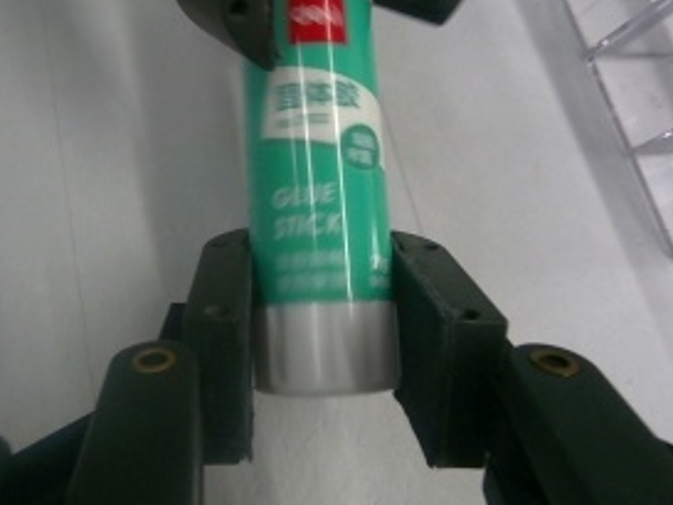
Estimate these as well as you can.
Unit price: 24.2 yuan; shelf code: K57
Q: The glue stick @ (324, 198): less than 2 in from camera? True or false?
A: false
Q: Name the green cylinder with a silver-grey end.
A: a glue stick
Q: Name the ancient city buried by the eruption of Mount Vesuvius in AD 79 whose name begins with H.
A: Herculaneum
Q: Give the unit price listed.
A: 24.2 yuan
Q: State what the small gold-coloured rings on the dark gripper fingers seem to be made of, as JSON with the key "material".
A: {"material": "metal"}
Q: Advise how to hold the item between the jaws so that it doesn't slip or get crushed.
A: grip its sides firmly but gently
